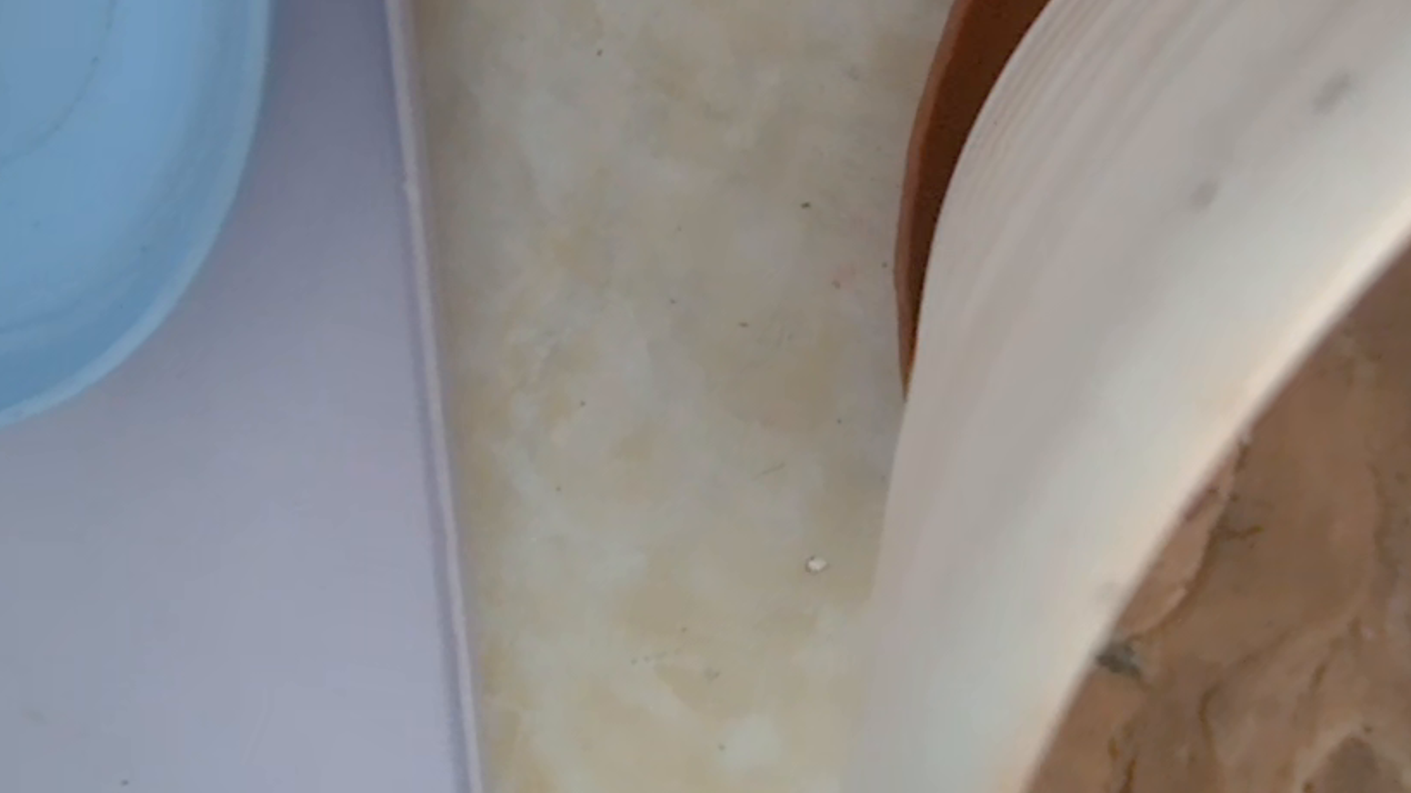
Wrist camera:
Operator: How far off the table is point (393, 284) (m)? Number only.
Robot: 0.000
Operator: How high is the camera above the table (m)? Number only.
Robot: 0.214
